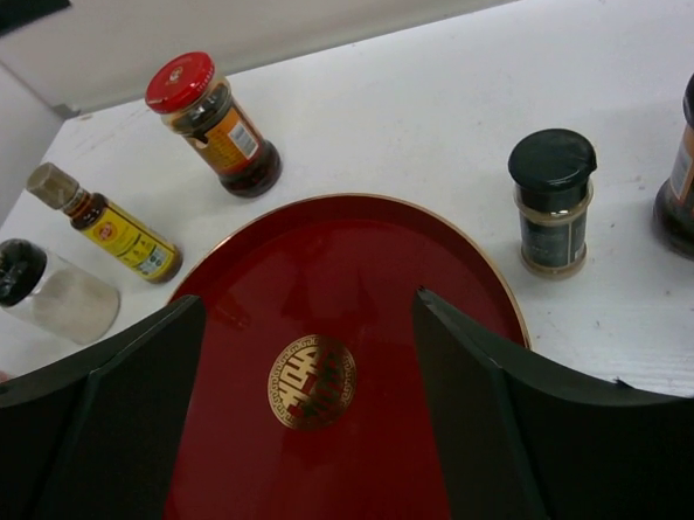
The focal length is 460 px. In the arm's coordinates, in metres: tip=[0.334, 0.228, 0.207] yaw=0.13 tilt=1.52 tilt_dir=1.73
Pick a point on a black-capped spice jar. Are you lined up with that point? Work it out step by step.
Black-capped spice jar: at (552, 164)
Spot straight below the gripper: (436, 434)
Gap right in the image ≈ 0.098 m
Gap up in the image ≈ 0.097 m
Image right, in the arm's axes = (cos(yaw), sin(yaw)) = (cos(0.13), sin(0.13)) = (0.992, 0.130)
Image up, in the arm's axes = (-sin(yaw), cos(yaw)) = (-0.130, 0.992)
Move = gap right × image right + gap up × image up = 0.098 × (0.992, 0.130) + 0.097 × (-0.130, 0.992) = (0.085, 0.109) m
New position = tip + move = (0.334, 0.228) + (0.085, 0.109) = (0.419, 0.337) m
Distance to move = √(0.085² + 0.109²) = 0.138 m
Lined up (within 0.02 m)? 0.138 ≥ 0.02, so no
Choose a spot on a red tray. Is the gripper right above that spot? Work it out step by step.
Red tray: at (309, 427)
Spot straight below the gripper: (436, 434)
Gap right in the image ≈ -0.086 m
Gap up in the image ≈ 0.014 m
Image right, in the arm's axes = (cos(yaw), sin(yaw)) = (cos(0.13), sin(0.13)) = (0.992, 0.130)
Image up, in the arm's axes = (-sin(yaw), cos(yaw)) = (-0.130, 0.992)
Move = gap right × image right + gap up × image up = -0.086 × (0.992, 0.130) + 0.014 × (-0.130, 0.992) = (-0.087, 0.003) m
New position = tip + move = (0.334, 0.228) + (-0.087, 0.003) = (0.247, 0.231) m
Distance to move = √((-0.087)² + 0.003²) = 0.087 m
Lined up (within 0.02 m)? 0.087 ≥ 0.02, so no
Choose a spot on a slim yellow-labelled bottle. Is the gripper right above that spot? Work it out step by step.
Slim yellow-labelled bottle: at (139, 248)
Spot straight below the gripper: (436, 434)
Gap right in the image ≈ -0.230 m
Gap up in the image ≈ 0.171 m
Image right, in the arm's axes = (cos(yaw), sin(yaw)) = (cos(0.13), sin(0.13)) = (0.992, 0.130)
Image up, in the arm's axes = (-sin(yaw), cos(yaw)) = (-0.130, 0.992)
Move = gap right × image right + gap up × image up = -0.230 × (0.992, 0.130) + 0.171 × (-0.130, 0.992) = (-0.250, 0.140) m
New position = tip + move = (0.334, 0.228) + (-0.250, 0.140) = (0.084, 0.368) m
Distance to move = √((-0.250)² + 0.140²) = 0.287 m
Lined up (within 0.02 m)? 0.287 ≥ 0.02, so no
